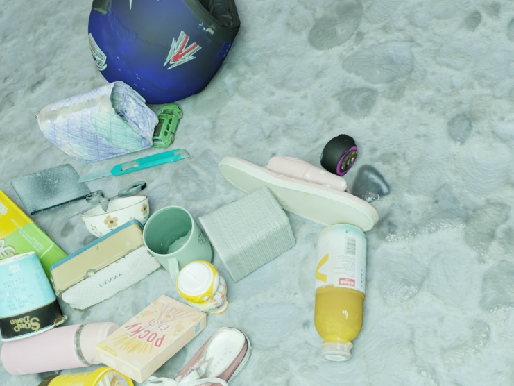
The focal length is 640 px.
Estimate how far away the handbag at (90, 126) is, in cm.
112.4
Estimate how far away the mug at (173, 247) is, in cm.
97.1
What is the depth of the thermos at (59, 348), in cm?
99.0
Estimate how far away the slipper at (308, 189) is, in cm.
95.2
